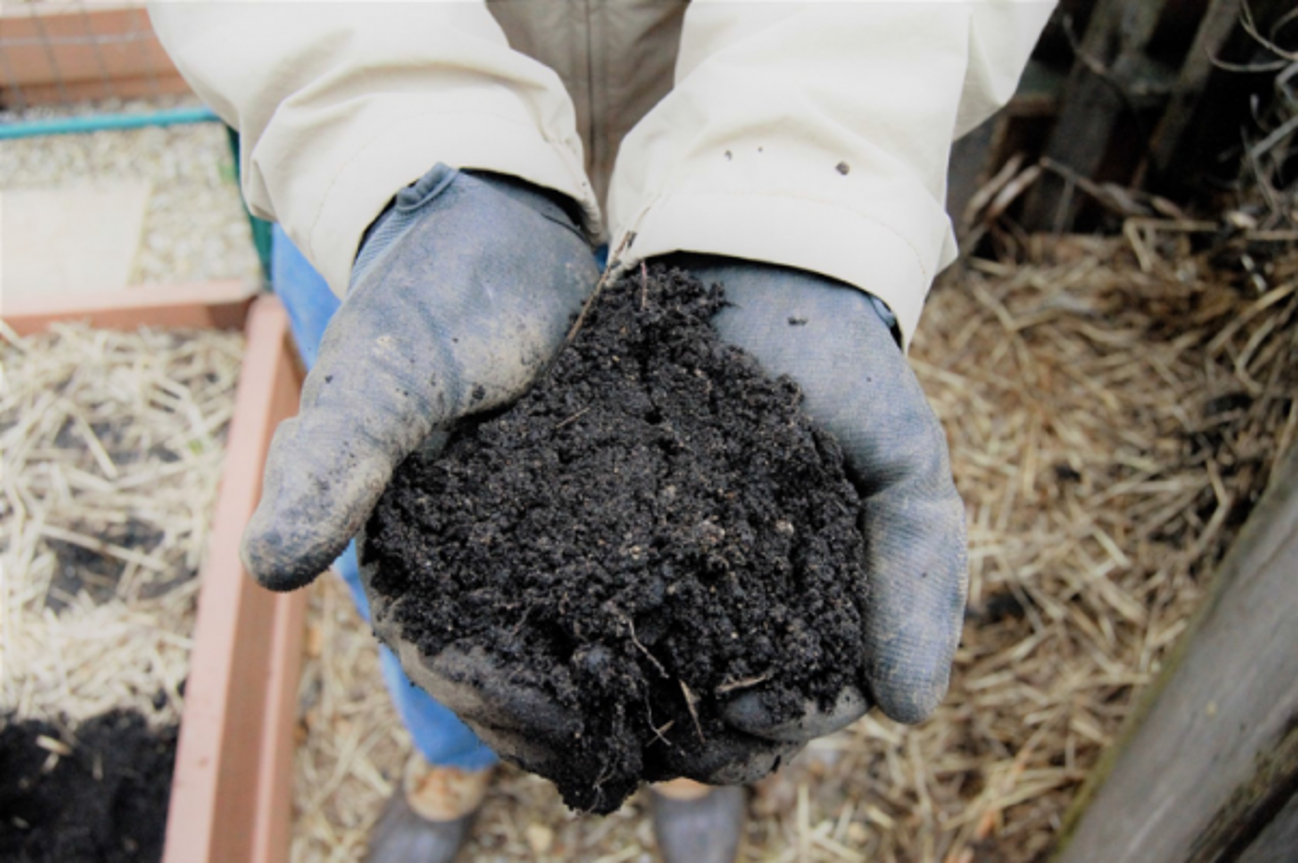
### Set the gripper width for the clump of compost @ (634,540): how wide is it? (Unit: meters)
0.156 m

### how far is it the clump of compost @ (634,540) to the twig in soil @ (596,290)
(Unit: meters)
0.100 m

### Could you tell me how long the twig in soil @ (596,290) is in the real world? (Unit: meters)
0.044 m

